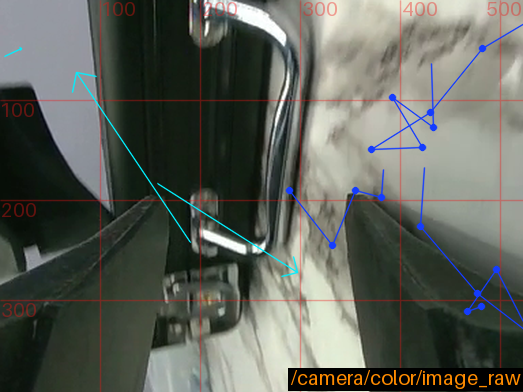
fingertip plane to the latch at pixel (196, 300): 3.0 cm
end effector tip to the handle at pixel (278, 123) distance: 4.5 cm
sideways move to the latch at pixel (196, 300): 3.5 cm to the left
